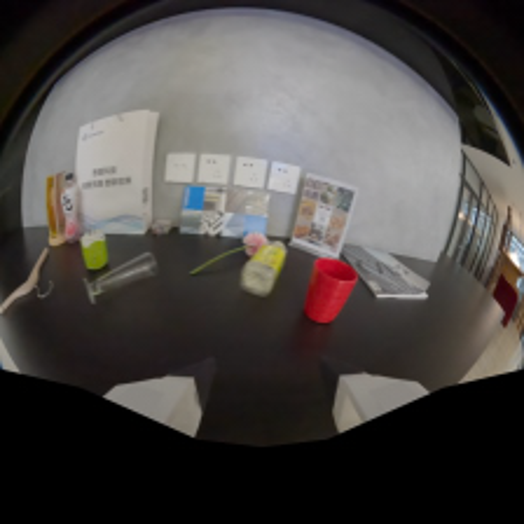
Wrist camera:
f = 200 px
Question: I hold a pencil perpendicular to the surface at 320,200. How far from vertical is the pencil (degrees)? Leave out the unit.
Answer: 87

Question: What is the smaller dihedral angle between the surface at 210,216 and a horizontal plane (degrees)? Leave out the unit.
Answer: 70

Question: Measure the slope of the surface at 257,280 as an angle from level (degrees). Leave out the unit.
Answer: 77

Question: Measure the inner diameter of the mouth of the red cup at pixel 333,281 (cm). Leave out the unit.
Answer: 6.3

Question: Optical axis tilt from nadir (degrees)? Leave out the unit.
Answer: 62

